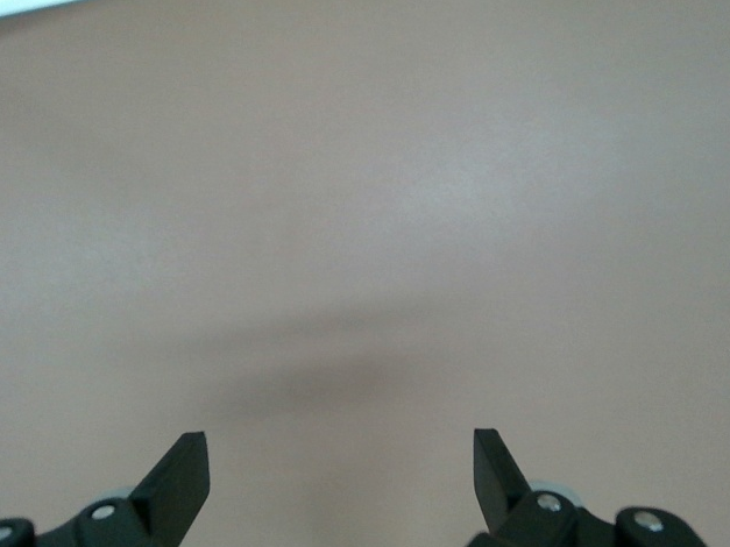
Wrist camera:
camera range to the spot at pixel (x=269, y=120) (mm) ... 592
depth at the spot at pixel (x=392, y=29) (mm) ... 566
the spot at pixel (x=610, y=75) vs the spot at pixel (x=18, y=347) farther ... spot at pixel (x=18, y=347)
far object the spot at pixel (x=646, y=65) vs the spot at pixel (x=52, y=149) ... spot at pixel (x=52, y=149)
